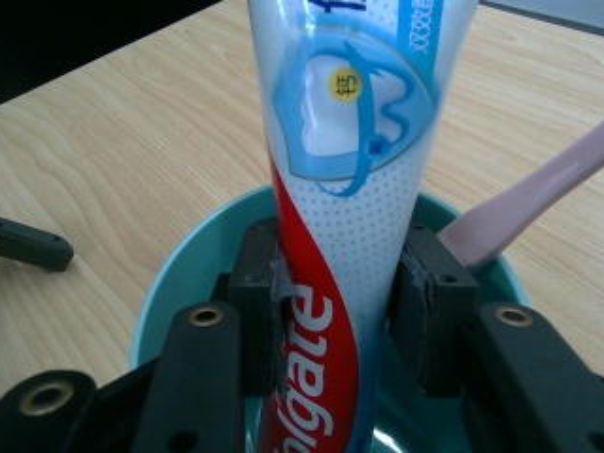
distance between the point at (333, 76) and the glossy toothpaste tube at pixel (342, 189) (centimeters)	2
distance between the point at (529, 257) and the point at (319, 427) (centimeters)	17
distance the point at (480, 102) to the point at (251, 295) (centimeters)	28
